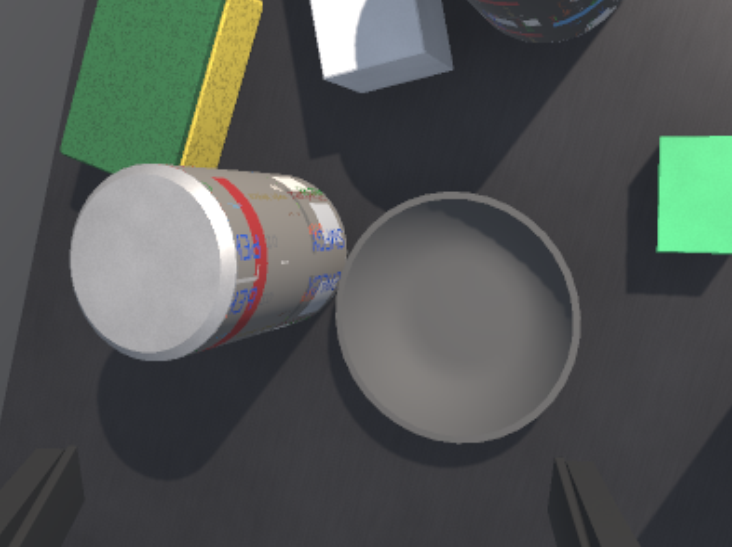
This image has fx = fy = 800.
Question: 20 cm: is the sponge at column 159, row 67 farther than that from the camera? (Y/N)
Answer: Y

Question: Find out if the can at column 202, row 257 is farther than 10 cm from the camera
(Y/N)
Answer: Y

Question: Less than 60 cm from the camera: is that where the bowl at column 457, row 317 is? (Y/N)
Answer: Y

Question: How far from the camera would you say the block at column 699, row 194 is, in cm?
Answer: The estimated depth of the block at column 699, row 194 from the camera is 30.2 cm.

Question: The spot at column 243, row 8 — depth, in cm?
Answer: The spot at column 243, row 8 appears at a camera distance of 37.6 cm.

